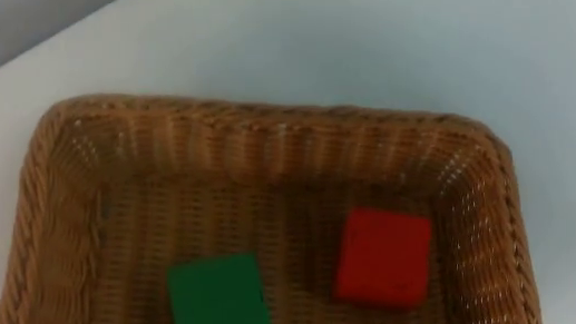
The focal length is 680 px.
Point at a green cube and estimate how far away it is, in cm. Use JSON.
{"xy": [217, 307], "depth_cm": 36.9}
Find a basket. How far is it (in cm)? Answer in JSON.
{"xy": [260, 111], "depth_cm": 42.3}
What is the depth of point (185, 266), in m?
0.377
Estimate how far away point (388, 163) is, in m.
0.462
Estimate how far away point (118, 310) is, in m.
0.410
